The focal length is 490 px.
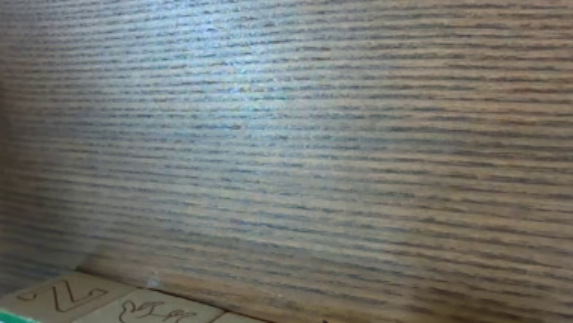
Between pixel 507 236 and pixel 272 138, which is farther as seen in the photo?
pixel 272 138

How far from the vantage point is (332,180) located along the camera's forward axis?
0.119 m

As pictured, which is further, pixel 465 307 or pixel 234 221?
pixel 234 221

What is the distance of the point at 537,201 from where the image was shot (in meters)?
0.098

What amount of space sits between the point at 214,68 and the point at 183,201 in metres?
0.038

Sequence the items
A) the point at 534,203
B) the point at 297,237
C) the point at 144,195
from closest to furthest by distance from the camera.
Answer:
the point at 534,203
the point at 297,237
the point at 144,195

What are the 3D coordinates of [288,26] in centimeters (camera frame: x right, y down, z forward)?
(0.1, -3.3, 12.0)

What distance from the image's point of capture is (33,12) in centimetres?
15.8

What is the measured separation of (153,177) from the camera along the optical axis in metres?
0.144

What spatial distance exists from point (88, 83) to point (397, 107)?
94mm

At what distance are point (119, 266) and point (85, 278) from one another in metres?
0.012

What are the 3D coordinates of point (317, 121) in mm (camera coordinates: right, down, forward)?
(8, -10, 119)

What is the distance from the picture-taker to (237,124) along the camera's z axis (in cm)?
12.9

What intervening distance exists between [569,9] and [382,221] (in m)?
0.059

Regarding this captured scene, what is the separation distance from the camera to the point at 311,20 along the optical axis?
11.7 cm

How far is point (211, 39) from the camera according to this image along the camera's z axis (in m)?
0.130

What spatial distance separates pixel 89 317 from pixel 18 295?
2.7 cm

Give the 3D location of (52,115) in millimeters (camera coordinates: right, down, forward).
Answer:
(-73, -14, 159)

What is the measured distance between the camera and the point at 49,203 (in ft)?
0.539

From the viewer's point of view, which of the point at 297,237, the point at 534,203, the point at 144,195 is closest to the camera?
the point at 534,203

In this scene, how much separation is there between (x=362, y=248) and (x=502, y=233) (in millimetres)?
33

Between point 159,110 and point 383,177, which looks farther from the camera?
point 159,110

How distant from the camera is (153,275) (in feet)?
0.485
